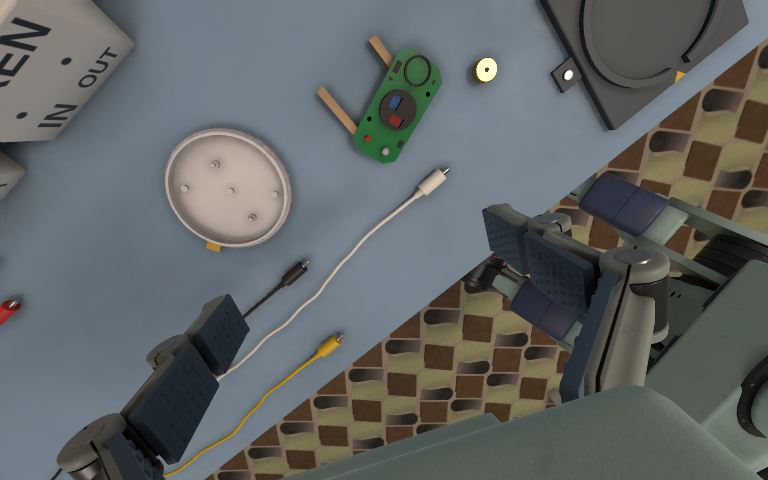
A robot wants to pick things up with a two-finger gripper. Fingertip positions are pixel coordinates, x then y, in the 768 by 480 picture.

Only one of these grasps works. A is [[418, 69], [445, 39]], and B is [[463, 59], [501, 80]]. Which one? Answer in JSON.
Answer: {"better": "B", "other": "misses"}

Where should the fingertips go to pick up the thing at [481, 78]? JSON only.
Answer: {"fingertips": [[475, 48], [486, 94]]}

